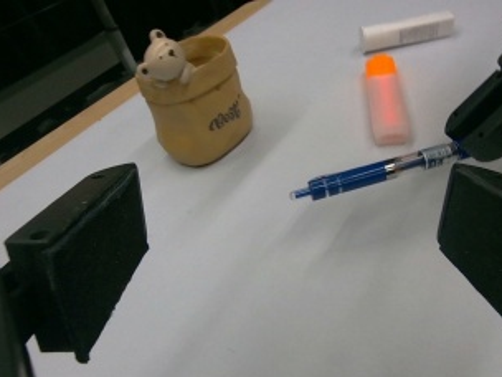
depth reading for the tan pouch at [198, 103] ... 266mm
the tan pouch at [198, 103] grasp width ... 73mm
